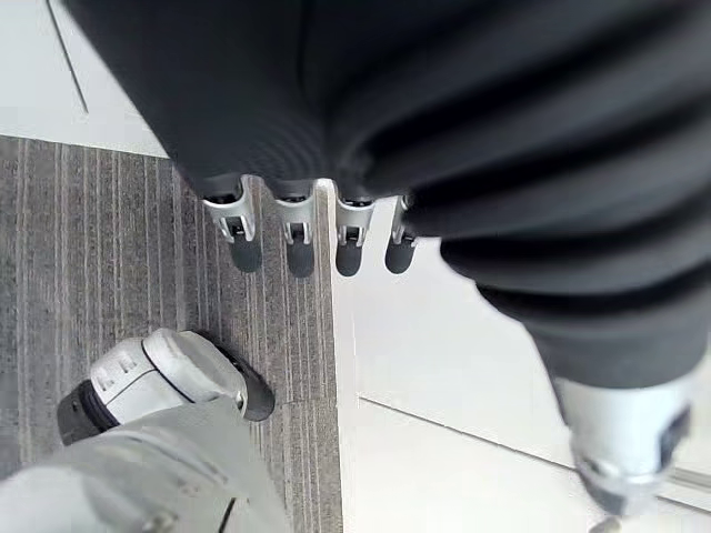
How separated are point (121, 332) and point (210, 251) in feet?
0.553

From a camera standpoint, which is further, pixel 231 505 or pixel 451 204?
pixel 231 505

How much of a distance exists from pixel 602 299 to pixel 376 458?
0.551 m

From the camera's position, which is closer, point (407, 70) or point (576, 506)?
point (407, 70)

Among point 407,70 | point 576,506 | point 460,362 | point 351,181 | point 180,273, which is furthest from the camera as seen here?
point 180,273

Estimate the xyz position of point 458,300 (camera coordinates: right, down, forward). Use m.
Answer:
(0.100, 0.025, 0.351)

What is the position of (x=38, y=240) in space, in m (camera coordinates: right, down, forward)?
(-0.439, -0.048, 0.456)

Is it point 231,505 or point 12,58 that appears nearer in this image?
point 231,505

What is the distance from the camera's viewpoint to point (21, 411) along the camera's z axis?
43.5cm

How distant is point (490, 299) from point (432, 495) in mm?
413

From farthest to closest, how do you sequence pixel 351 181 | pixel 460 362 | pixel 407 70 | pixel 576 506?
pixel 460 362
pixel 576 506
pixel 351 181
pixel 407 70

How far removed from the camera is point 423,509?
41.9 cm

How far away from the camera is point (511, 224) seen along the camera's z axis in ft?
0.215

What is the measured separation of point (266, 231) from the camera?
1.948 ft

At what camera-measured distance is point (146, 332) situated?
0.499 meters

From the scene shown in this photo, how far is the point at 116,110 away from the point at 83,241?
0.189 metres

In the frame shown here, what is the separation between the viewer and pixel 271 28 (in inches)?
2.04

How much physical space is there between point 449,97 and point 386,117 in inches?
0.45

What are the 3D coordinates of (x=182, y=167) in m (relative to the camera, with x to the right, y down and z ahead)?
(-0.047, -0.029, 0.088)

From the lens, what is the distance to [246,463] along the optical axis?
0.228 meters

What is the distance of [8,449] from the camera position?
0.423 m

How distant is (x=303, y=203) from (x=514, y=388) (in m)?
0.247

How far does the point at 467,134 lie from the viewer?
0.190 feet
